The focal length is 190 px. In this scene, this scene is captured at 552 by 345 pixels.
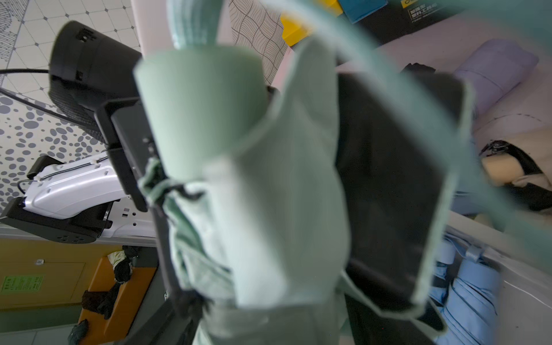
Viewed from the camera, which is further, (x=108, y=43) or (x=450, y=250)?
(x=450, y=250)

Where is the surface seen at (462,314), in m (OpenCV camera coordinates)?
(0.197, 0.141, 0.201)

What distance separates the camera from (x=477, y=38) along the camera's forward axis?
0.31 metres

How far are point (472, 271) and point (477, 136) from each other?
0.590 feet

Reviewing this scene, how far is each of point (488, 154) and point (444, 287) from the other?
6.47 inches

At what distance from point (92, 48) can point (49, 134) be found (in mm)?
573

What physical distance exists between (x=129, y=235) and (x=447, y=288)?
1.777ft

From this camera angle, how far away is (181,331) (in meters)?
0.07

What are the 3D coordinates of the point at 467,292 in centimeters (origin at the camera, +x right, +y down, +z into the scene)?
(20.7, 12.3, 20.5)

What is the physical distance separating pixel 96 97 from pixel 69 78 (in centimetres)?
1.8

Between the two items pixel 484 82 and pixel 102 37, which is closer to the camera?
pixel 102 37

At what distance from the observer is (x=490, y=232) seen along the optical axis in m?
0.15

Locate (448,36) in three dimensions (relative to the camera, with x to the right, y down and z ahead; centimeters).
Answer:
(30.9, -21.7, 33.8)

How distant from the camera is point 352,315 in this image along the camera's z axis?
7.0 centimetres

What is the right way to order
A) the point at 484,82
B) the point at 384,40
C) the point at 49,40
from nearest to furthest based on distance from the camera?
1. the point at 484,82
2. the point at 384,40
3. the point at 49,40

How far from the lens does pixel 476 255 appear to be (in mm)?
192

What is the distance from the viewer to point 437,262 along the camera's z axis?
0.735 ft

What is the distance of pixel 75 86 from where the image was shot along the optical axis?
14.4 centimetres

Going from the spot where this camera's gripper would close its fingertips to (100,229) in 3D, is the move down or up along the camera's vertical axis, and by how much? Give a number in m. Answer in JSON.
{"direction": "down", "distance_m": 0.043}

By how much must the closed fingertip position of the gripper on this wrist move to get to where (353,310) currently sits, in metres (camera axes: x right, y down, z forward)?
(0.027, -0.004, -0.028)

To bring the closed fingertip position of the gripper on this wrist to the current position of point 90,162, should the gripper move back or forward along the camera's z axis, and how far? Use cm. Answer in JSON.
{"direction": "forward", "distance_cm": 15.0}

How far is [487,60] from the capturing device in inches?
10.19

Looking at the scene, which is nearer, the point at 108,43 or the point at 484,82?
the point at 108,43

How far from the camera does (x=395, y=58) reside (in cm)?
40.1

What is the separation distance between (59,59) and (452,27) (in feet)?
1.75

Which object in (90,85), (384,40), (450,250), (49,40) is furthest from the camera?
(49,40)

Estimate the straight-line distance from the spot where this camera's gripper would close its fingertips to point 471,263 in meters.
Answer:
0.25
